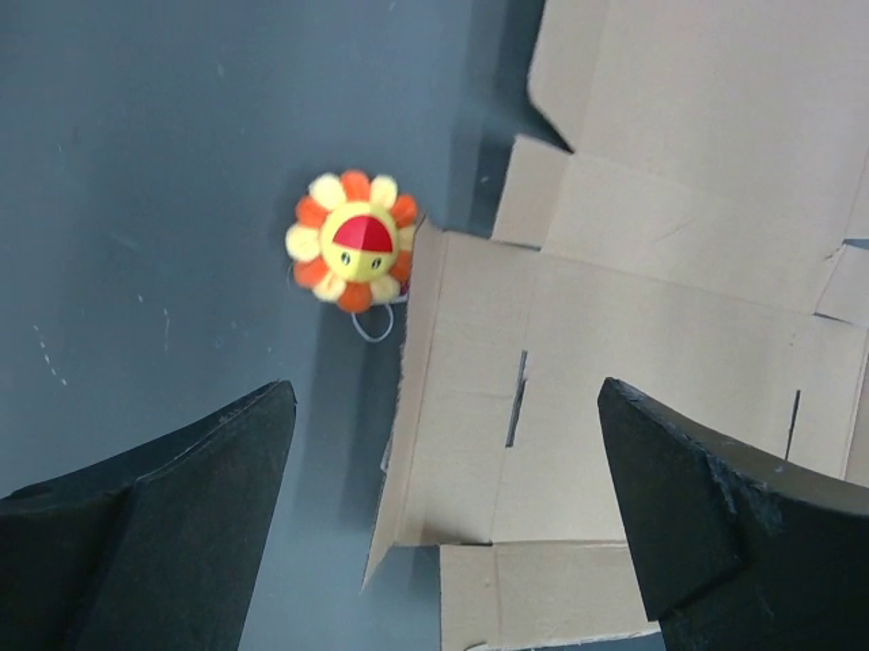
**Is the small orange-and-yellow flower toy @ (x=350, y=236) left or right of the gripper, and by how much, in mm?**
left by 46 millimetres

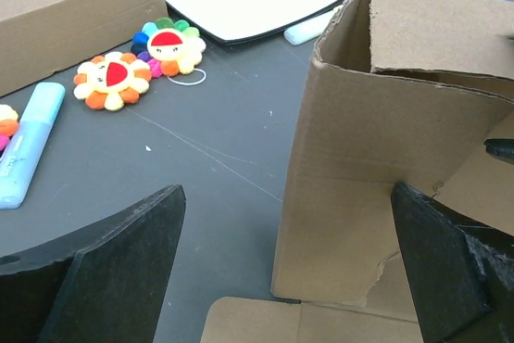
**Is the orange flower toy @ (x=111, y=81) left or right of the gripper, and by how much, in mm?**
left by 157 millimetres

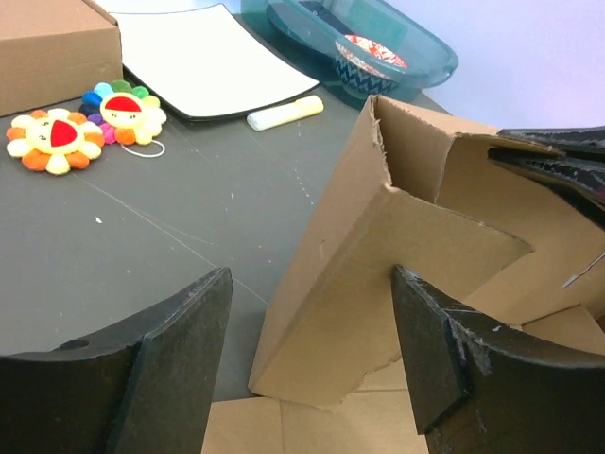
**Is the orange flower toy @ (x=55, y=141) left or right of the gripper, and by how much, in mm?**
left by 203 millimetres

